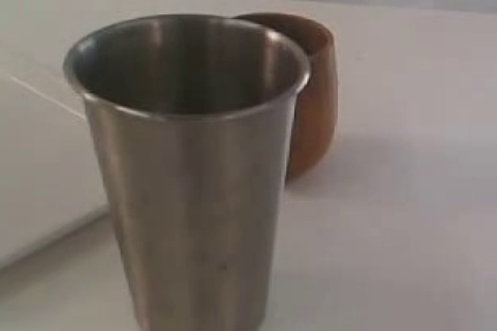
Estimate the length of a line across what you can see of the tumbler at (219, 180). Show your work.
Physical size: about 13.6 cm
Endpoints: (171, 14), (260, 321)
Size in the image = sqrt((260 - 171)^2 + (321 - 14)^2) = 320 px
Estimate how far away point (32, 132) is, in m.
0.497
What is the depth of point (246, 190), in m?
0.290
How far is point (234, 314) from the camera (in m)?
0.337
